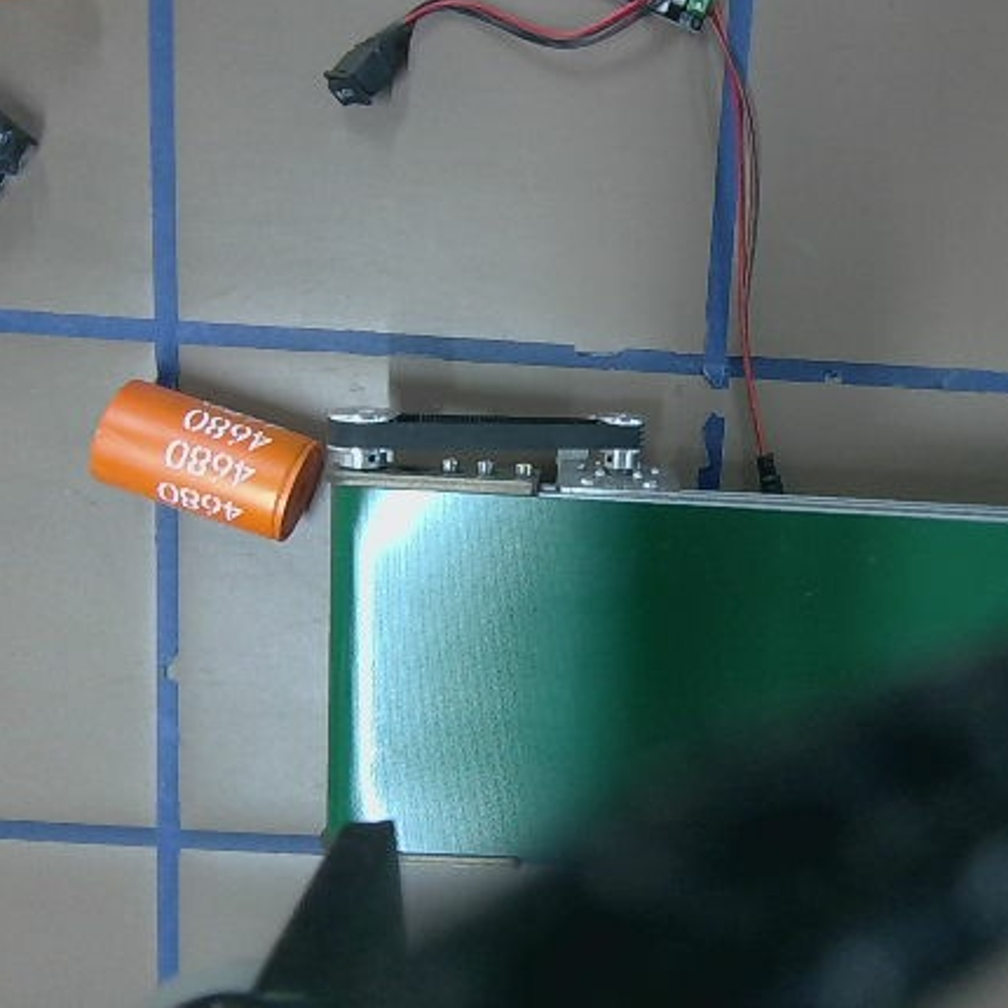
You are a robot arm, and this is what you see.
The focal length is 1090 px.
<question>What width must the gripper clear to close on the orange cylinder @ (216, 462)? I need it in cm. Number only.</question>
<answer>4.3</answer>
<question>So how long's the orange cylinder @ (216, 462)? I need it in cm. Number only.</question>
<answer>8.8</answer>
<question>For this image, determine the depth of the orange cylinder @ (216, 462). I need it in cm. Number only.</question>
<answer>43.9</answer>
